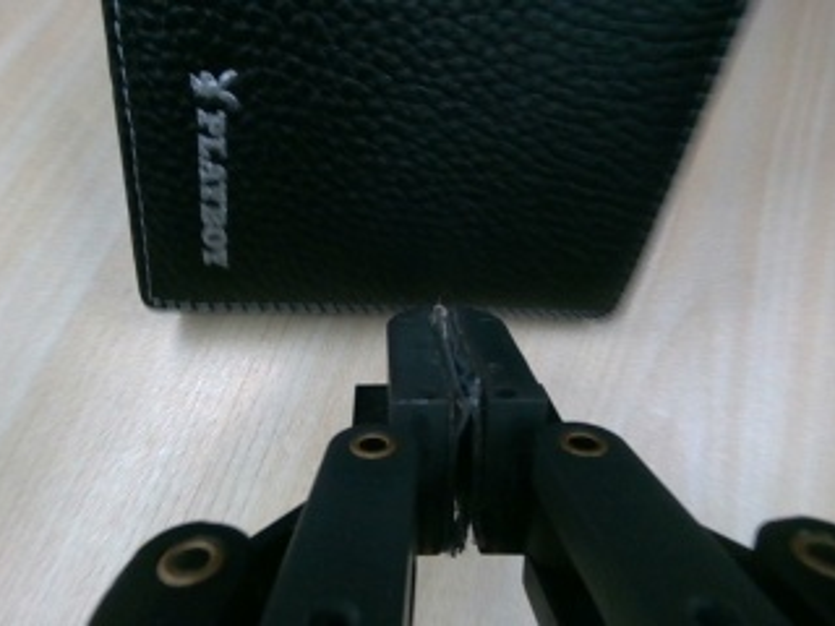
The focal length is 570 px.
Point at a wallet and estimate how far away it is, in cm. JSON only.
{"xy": [395, 152], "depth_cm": 10.2}
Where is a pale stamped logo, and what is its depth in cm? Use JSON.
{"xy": [217, 103], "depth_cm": 9.4}
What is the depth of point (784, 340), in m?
0.136
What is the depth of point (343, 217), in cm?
10.7
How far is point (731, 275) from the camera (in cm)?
14.0
